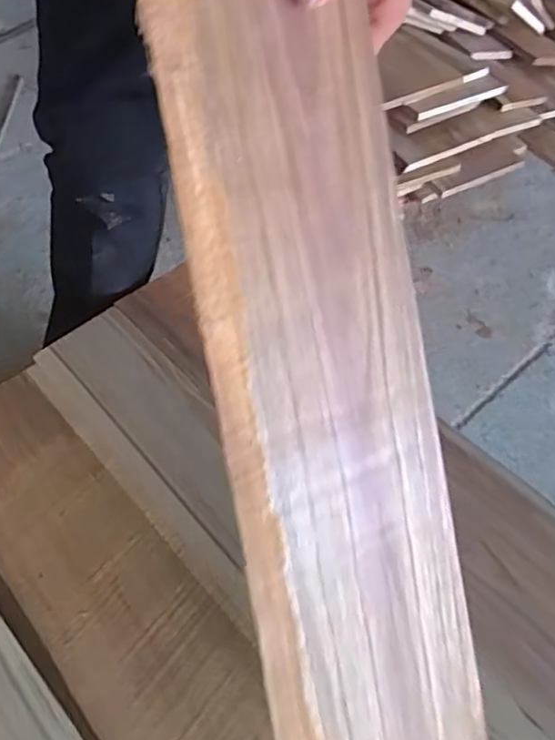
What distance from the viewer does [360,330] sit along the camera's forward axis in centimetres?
32.7

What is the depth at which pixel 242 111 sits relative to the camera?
0.897ft

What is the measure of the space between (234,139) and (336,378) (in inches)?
5.00

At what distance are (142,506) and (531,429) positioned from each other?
2.162 ft

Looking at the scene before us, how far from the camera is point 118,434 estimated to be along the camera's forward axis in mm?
528

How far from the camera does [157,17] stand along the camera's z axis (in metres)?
0.244

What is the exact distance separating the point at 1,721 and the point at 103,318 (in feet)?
1.082

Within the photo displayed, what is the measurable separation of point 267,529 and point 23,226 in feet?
2.998

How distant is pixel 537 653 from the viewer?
1.607 feet

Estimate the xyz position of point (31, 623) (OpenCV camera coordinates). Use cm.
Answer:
(-17.2, 17.3, 43.7)

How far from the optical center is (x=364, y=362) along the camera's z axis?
330 mm

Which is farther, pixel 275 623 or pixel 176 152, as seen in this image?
pixel 275 623

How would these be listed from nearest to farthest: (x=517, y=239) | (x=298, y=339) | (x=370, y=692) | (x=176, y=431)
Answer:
1. (x=298, y=339)
2. (x=370, y=692)
3. (x=176, y=431)
4. (x=517, y=239)

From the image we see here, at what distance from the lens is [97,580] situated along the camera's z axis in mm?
462

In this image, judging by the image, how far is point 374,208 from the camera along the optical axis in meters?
0.323

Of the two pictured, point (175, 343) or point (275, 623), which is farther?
point (175, 343)

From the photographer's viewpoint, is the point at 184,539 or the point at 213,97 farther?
the point at 184,539

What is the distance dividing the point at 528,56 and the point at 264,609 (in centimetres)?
108.6

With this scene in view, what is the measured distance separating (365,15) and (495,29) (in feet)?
3.160

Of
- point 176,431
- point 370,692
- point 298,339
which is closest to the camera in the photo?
point 298,339

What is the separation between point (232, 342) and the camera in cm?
28.2

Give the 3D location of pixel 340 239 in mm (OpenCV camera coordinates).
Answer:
(30, -66, 309)

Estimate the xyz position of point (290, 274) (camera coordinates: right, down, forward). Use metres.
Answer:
(0.005, -0.047, 0.297)
